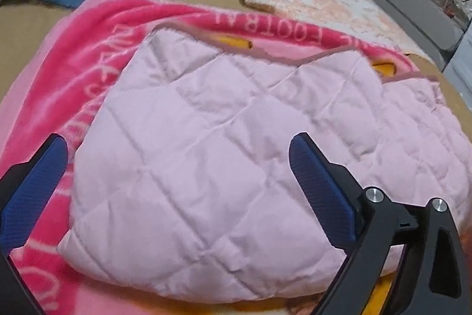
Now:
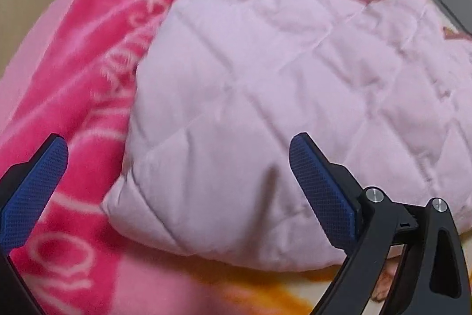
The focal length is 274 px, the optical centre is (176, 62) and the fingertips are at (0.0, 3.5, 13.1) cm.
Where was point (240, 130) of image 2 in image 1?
[145, 201]
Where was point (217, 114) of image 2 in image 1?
[128, 191]
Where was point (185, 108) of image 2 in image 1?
[107, 185]
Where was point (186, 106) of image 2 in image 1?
[107, 184]
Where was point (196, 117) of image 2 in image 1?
[114, 192]
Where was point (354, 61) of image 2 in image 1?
[260, 137]
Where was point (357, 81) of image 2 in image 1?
[260, 155]
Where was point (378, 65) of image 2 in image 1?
[282, 140]
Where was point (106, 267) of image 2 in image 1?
[68, 294]
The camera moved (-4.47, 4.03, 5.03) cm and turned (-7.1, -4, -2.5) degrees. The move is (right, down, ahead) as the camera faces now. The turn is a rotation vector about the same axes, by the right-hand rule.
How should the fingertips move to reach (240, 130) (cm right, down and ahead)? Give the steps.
In image 1: (145, 201)
Lens distortion: too large to triangulate
Depth by eye ≈ 13.5 cm
Right of the camera ≈ 3.3 cm
Down from the camera ≈ 3.5 cm
Offset = (right, down, depth) - fingertips = (3.3, 3.5, 13.5) - (0.0, 3.5, 13.1) = (3.3, 0.0, 0.4) cm
Between the fingers? maybe
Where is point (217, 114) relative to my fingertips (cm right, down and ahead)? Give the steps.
In image 1: (128, 191)
Lens distortion: too large to triangulate
Depth by eye ≈ 14.0 cm
Right of the camera = (x - centre x) · depth / focal length = (217 - 176) · 14.0 / 274 = 2.1 cm
Down from the camera = (y - centre y) · depth / focal length = (114 - 62) · 14.0 / 274 = 2.7 cm
Offset = (right, down, depth) - fingertips = (2.1, 2.7, 14.0) - (0.0, 3.5, 13.1) = (2.1, -0.8, 0.9) cm
Between the fingers? maybe
